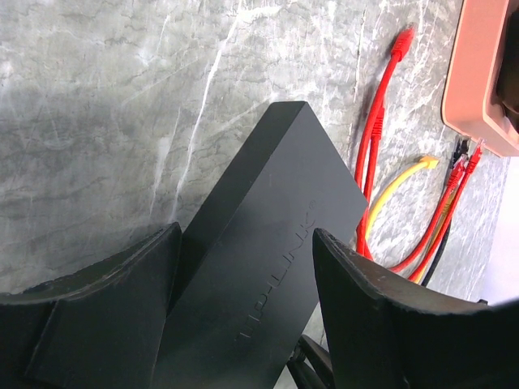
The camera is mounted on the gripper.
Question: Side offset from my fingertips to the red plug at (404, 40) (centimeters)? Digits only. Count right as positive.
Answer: 11.8

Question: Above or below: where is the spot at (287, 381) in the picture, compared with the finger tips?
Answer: below

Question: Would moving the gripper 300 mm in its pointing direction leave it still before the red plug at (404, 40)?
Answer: no

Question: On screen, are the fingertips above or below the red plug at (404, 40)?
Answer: below

